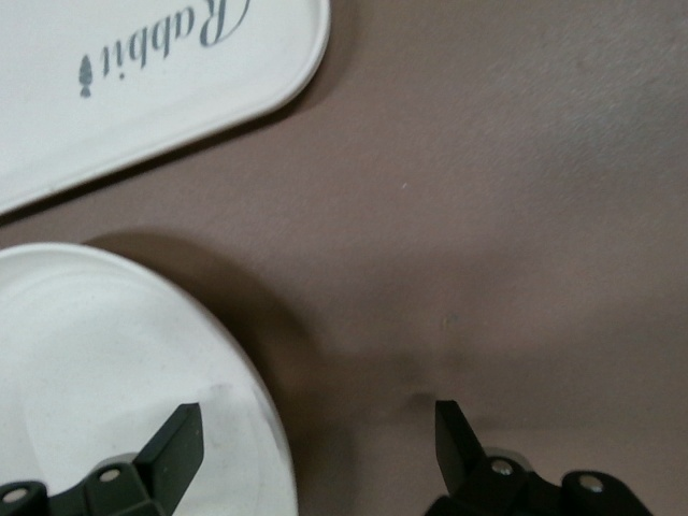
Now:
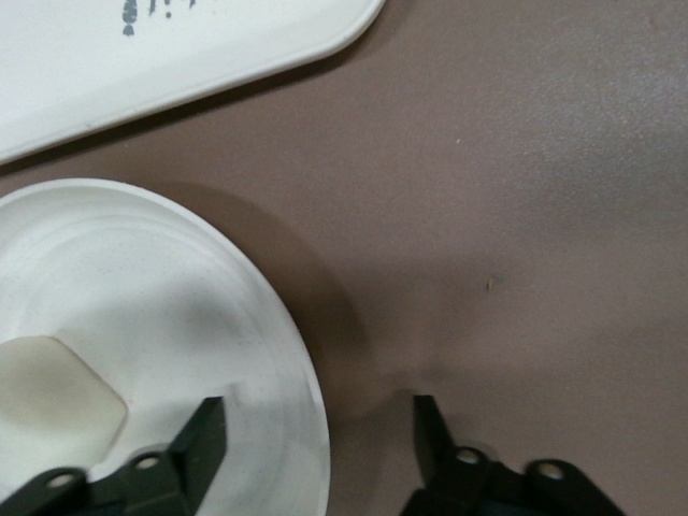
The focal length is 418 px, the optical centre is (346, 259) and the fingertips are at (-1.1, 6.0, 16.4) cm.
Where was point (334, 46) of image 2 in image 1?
[279, 102]
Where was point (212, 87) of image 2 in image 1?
[165, 147]
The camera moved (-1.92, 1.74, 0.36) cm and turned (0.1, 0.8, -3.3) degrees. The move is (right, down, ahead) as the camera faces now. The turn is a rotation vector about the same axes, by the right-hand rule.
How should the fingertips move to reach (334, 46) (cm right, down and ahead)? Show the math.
Same point in image 1: (279, 102)
Lens distortion: small
Corrected for the turn = (279, 102) rotated by (-0.1, -0.8, 3.3) degrees = (282, 99)
Parallax in y = 99 − 46 = 53 px
Pixels from centre = 99 − 259 = -160 px
Depth = (focal length × move down − pixels from centre × move ahead) / parallax = (418 × 1.74 − (-160) × 0.36) / 53 = (727.32 − (-57.6)) / 53 = 784.92 / 53 = 14.8 cm
Right of the camera = (x − centre x) × depth / focal length = (334 − 346) × 14.8 / 418 = -0.4 cm
Down from the camera = (y − centre y) × depth / focal length = (46 − 259) × 14.8 / 418 = -7.5 cm
Offset = (right, down, depth) − fingertips = (-0.4, -7.5, 14.8) − (-1.1, 6.0, 16.4) = (0.7, -13.5, -1.6) cm
If I closed now, would that point be between the fingertips? no
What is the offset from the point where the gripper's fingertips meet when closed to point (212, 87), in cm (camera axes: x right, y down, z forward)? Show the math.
Same point in image 1: (165, 147)
Lens distortion: small
Corrected for the turn = (165, 147) rotated by (-0.1, -0.8, 3.3) degrees = (165, 137)
Parallax in y = 137 − 87 = 50 px
Pixels from centre = 137 − 259 = -122 px
Depth = (focal length × move down − pixels from centre × move ahead) / parallax = (418 × 1.74 − (-122) × 0.36) / 50 = (727.32 − (-43.92)) / 50 = 771.24 / 50 = 15.4 cm
Right of the camera = (x − centre x) × depth / focal length = (212 − 346) × 15.4 / 418 = -4.9 cm
Down from the camera = (y − centre y) × depth / focal length = (87 − 259) × 15.4 / 418 = -6.3 cm
Offset = (right, down, depth) − fingertips = (-4.9, -6.3, 15.4) − (-1.1, 6.0, 16.4) = (-3.8, -12.3, -1.0) cm
If I closed now, would that point be between the fingertips? no
